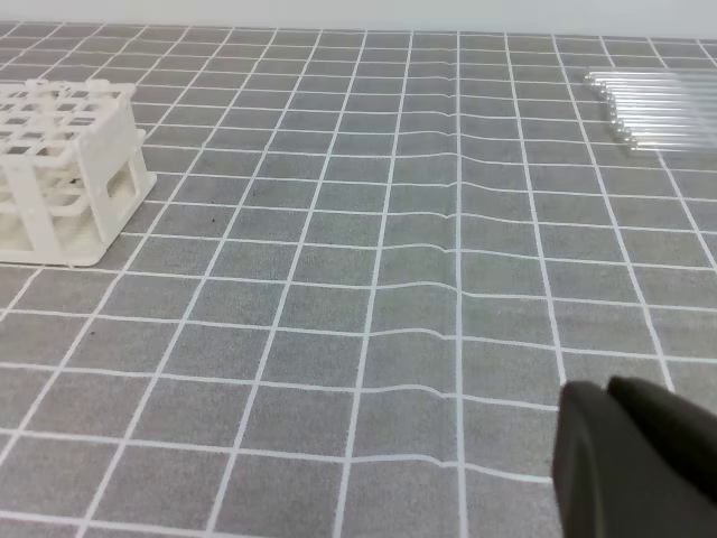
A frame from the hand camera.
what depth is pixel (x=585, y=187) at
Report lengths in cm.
44.2
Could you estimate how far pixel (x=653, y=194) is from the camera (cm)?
43.4
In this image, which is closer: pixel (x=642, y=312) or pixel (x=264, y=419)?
pixel (x=264, y=419)
